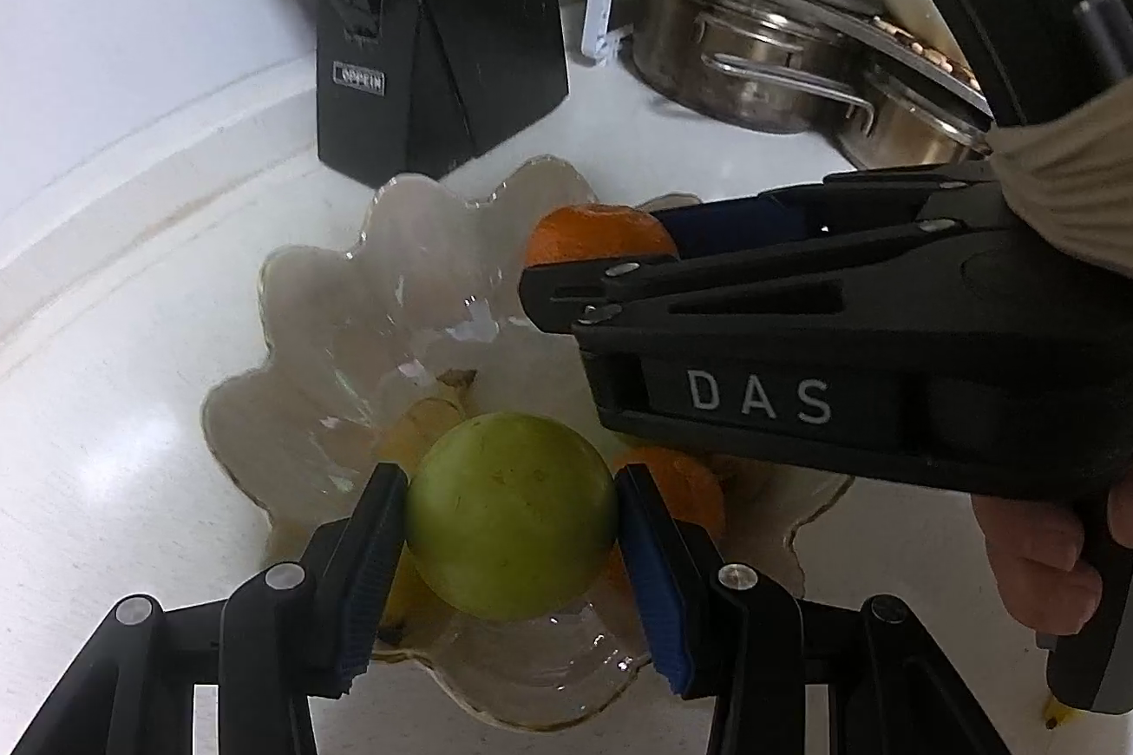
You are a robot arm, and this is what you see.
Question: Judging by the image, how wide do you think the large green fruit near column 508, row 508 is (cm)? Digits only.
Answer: 4

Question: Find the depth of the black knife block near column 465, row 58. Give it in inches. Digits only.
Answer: 10

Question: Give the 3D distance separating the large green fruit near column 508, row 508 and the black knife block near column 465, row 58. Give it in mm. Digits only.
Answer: 246

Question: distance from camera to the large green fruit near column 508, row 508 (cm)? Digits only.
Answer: 9

